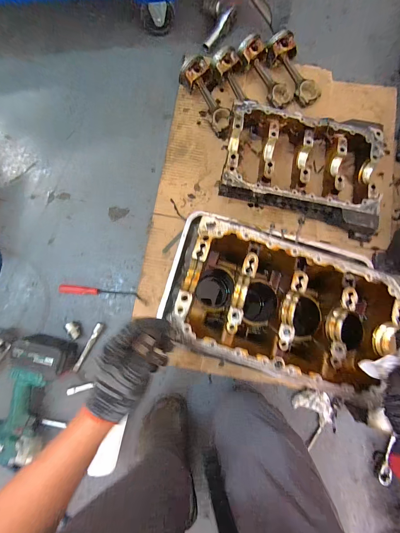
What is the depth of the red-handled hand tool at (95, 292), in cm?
63.0
